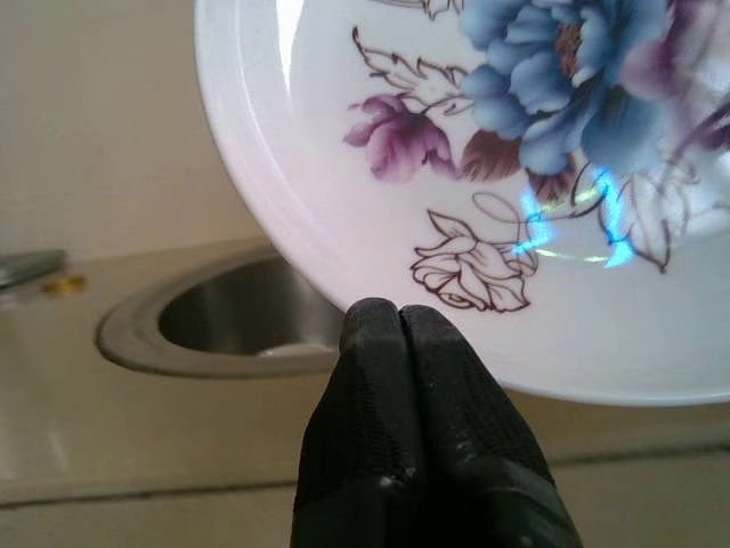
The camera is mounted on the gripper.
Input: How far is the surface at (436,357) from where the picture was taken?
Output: 7.2 centimeters from the camera.
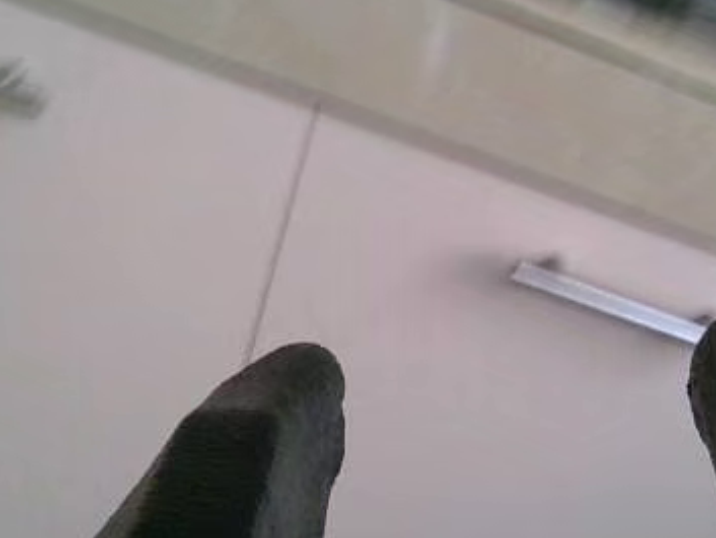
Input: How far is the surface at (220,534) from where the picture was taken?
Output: 6.1 centimeters from the camera.
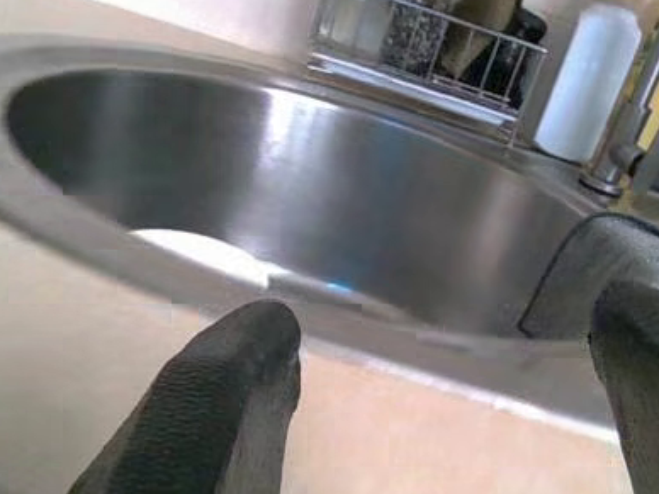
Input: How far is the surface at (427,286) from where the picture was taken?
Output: 58.9 centimeters from the camera.
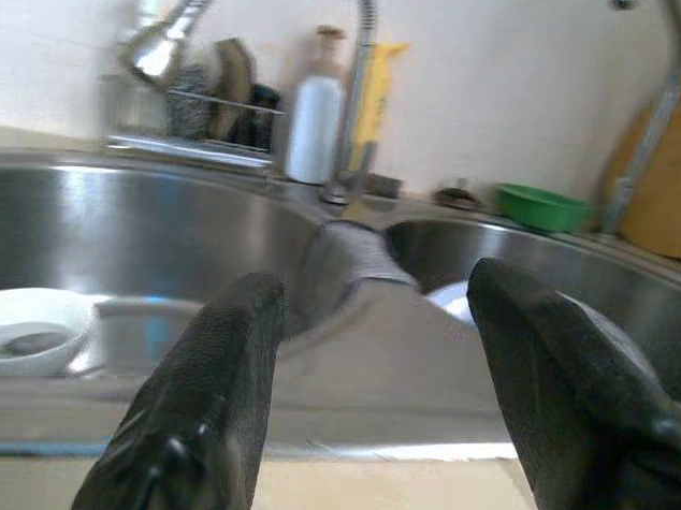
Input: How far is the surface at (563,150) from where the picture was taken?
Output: 73.5 centimeters from the camera.
